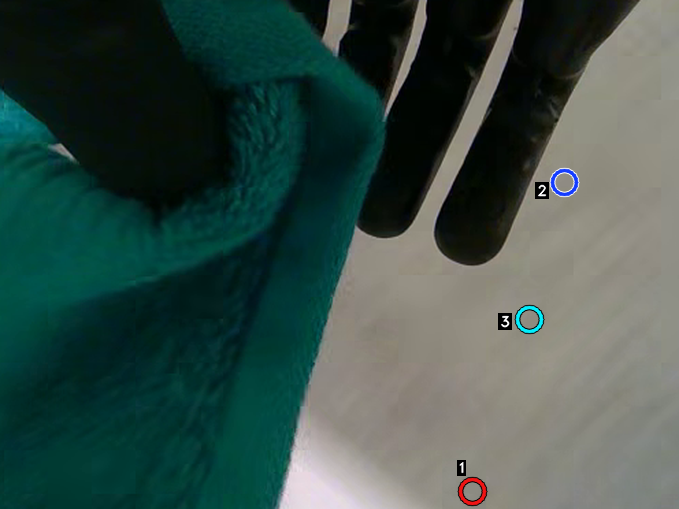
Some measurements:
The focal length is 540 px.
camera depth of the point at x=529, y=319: 0.57 m
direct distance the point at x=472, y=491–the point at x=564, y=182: 0.34 m
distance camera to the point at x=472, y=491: 0.60 m
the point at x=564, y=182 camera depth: 0.55 m
